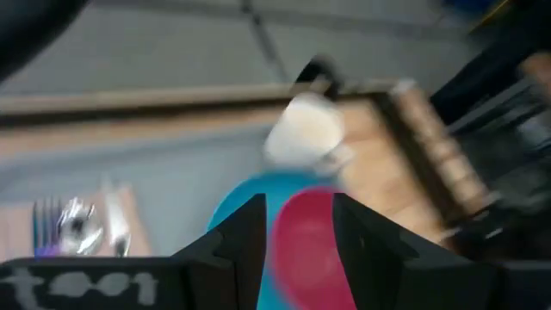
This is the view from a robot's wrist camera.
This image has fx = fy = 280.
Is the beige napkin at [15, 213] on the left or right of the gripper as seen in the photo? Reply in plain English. Left, as far as I can tell.
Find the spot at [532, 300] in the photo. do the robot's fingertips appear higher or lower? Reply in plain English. The robot's fingertips are higher in the photo.
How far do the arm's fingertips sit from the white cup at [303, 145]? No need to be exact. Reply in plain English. Something like 255 mm.
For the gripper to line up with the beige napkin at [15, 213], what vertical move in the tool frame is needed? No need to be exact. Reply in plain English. 104 mm down in the tool frame.
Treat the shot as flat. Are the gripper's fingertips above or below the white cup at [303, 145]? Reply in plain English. In the shot, the gripper's fingertips are below the white cup at [303, 145].
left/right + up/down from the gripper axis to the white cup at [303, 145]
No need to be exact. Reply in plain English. Move 22 mm right and 54 mm down.
